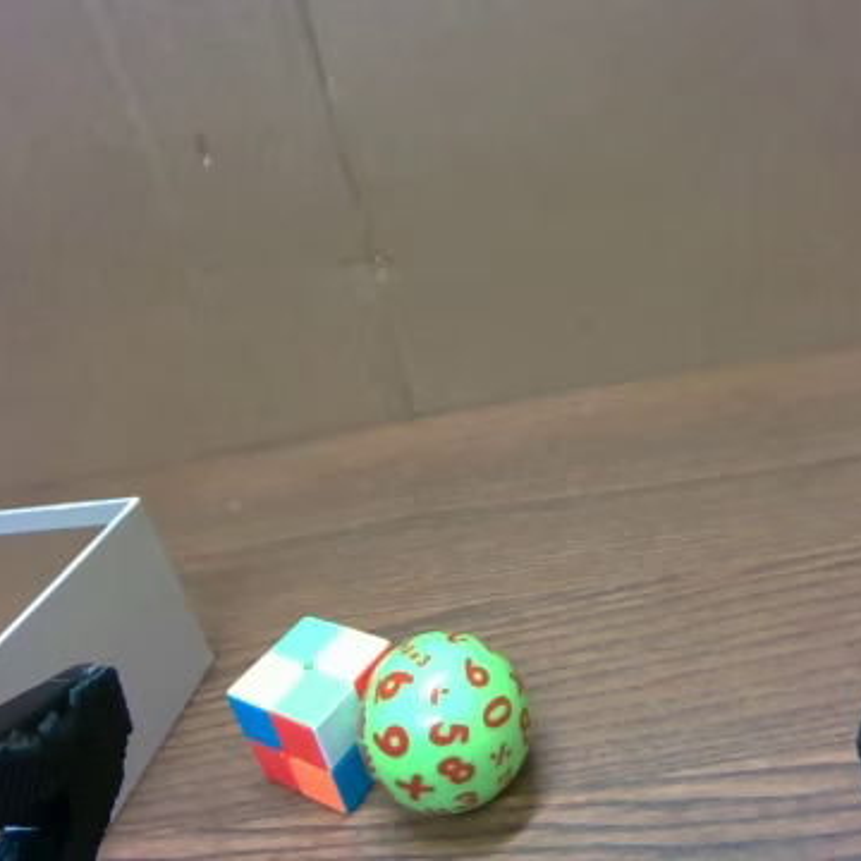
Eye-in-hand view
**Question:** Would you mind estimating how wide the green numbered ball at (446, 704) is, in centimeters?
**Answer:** About 6.1 cm.

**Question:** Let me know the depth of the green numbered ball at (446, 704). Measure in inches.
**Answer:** About 10.8 in.

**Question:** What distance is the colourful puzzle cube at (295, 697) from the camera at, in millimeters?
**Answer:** About 304 mm.

